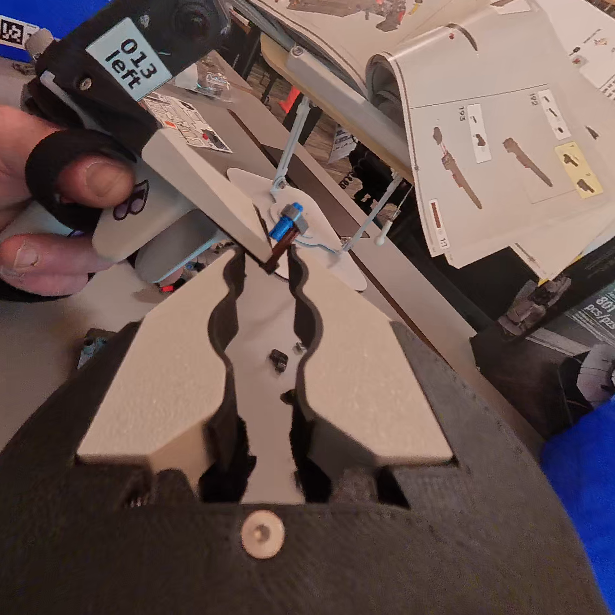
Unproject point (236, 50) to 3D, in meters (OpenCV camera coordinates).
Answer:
(-0.533, -1.902, 2.497)

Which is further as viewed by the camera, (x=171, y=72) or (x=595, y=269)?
(x=595, y=269)

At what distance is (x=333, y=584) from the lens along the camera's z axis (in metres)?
0.048

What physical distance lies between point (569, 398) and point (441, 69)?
40.0cm

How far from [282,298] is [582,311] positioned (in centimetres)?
34.3

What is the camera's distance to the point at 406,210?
200.5cm

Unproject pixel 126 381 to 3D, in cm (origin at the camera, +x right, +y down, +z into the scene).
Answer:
(-3.9, 1.5, 7.4)

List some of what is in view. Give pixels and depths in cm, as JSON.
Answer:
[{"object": "assembly", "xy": [286, 222], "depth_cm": 13.6}, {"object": "open instruction booklet", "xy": [488, 78], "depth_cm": 35.3}]

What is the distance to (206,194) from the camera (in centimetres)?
12.9

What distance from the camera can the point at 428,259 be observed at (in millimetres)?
1238

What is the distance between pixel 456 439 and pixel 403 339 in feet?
0.089

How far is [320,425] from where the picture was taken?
7.2cm

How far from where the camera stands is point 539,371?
19.22 inches

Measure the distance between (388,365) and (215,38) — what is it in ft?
0.708

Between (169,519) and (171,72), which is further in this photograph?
(171,72)

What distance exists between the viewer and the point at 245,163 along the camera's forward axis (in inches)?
21.93

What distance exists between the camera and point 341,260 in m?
0.509

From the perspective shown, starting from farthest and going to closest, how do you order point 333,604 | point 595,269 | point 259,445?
point 595,269
point 259,445
point 333,604
